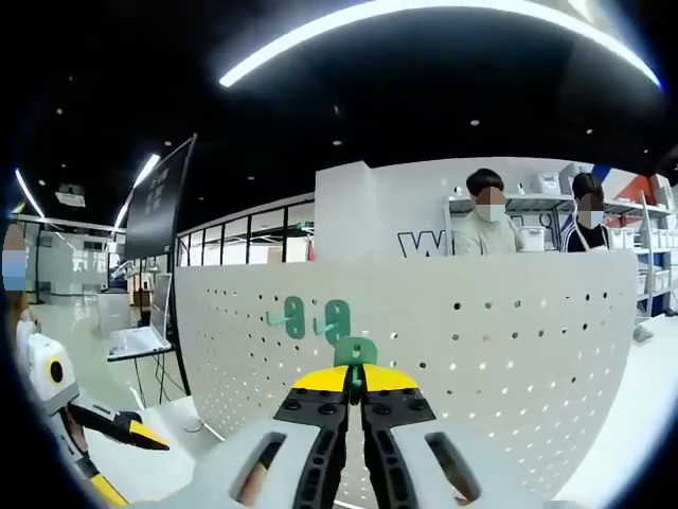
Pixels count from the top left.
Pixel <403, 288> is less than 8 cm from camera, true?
no
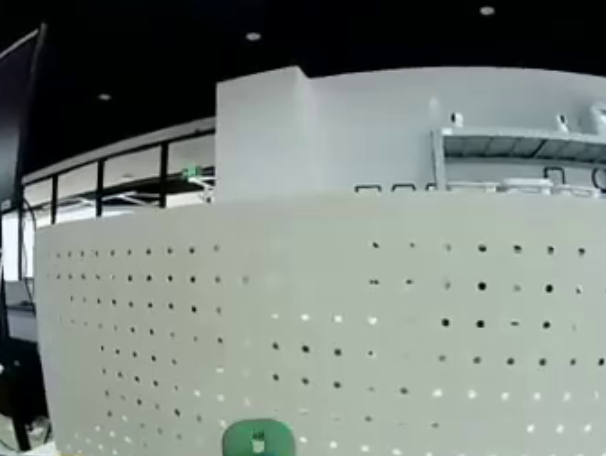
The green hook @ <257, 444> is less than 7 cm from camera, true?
no
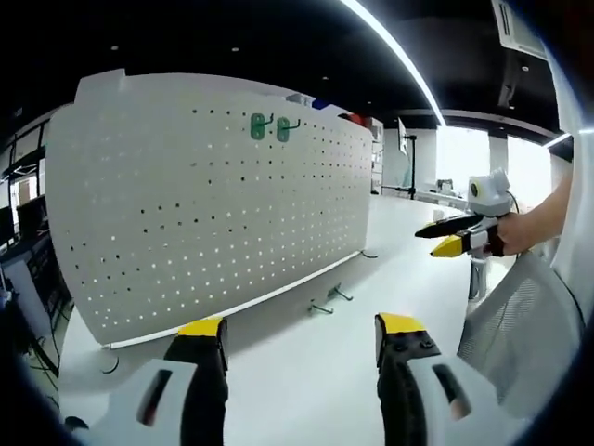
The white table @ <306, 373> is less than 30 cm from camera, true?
yes
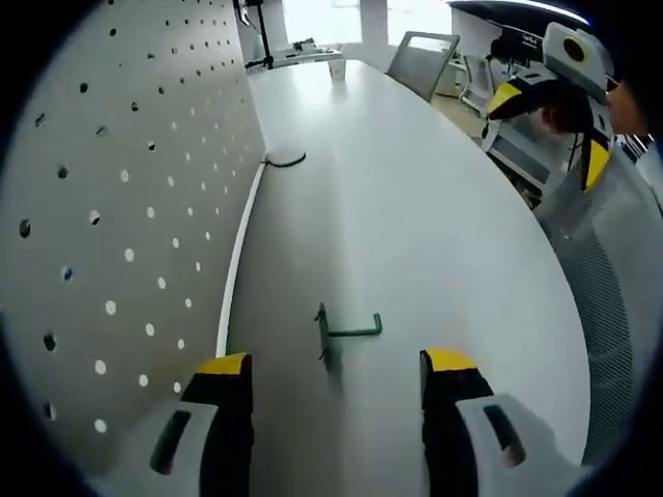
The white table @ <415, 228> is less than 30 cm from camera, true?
yes
